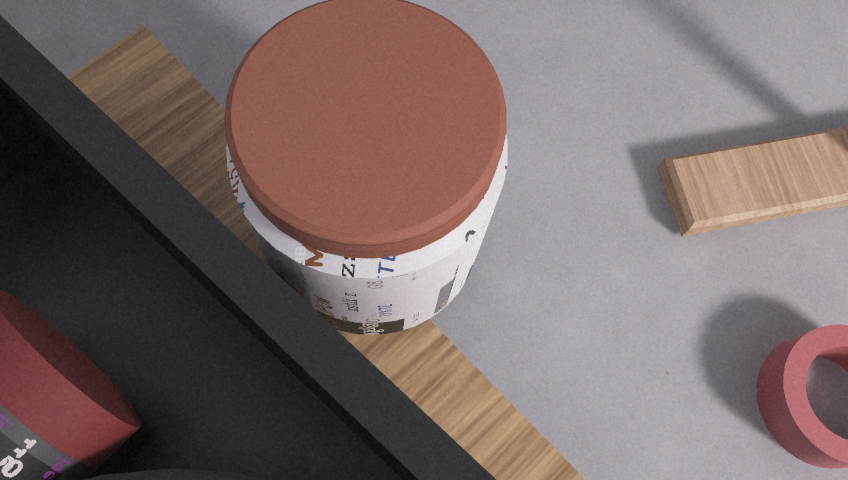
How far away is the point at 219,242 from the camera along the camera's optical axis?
0.192 meters

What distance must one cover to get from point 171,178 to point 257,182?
35mm

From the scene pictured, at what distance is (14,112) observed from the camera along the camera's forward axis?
249 mm

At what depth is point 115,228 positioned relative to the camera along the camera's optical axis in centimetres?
26.7

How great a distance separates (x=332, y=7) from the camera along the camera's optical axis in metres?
0.195

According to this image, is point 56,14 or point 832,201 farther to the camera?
point 56,14

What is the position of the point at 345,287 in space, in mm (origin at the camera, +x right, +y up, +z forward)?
(-22, -13, 200)

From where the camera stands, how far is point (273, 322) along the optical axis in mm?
185

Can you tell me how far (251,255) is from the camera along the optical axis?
19.1 centimetres

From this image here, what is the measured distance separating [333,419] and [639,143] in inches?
6.38

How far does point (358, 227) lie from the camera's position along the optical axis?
0.571 ft

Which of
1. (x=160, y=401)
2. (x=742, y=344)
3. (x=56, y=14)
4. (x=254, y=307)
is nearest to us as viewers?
(x=254, y=307)

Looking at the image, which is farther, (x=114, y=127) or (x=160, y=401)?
(x=160, y=401)

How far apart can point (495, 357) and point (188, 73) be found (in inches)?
6.57

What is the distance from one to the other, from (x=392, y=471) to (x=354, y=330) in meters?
0.049

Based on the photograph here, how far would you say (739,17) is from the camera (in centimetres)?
31.8

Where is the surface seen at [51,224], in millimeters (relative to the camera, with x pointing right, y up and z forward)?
(-137, 6, 266)

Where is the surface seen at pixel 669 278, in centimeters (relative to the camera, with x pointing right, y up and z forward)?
(9.3, -1.5, 27.5)

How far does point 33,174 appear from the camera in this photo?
272mm

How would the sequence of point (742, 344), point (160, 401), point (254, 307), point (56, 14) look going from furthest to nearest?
point (56, 14), point (742, 344), point (160, 401), point (254, 307)

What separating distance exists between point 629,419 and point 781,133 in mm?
138

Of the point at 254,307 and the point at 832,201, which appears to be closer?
the point at 254,307

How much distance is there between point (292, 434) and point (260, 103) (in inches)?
4.63
